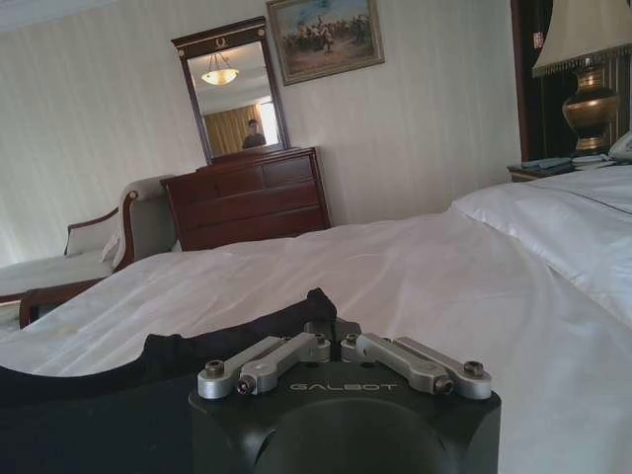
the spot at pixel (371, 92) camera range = 3.04 meters
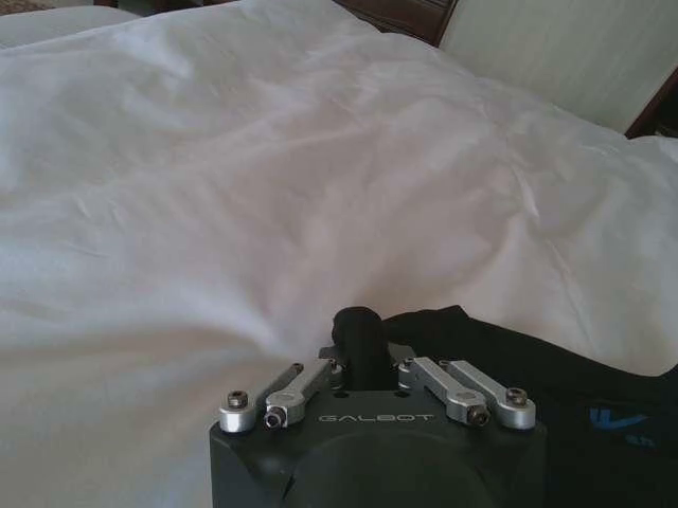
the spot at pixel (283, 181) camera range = 0.31 meters
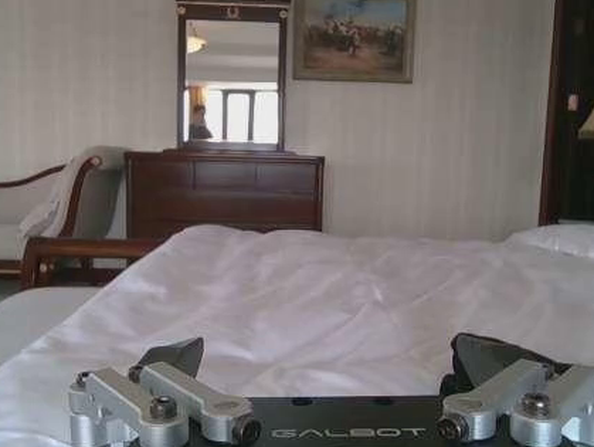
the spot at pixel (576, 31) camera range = 3.63 meters
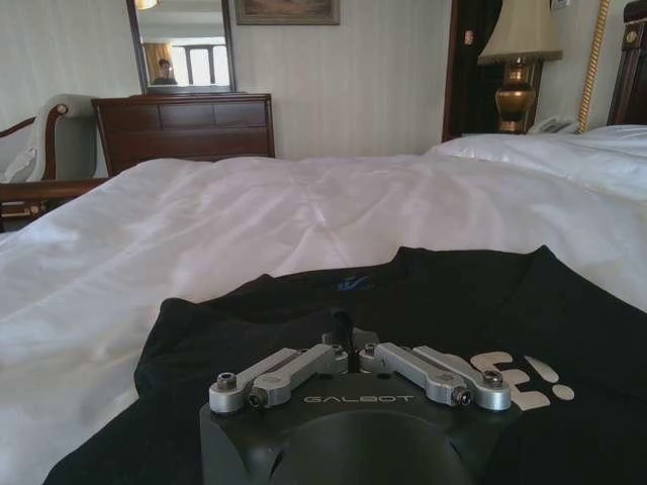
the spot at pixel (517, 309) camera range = 0.37 meters
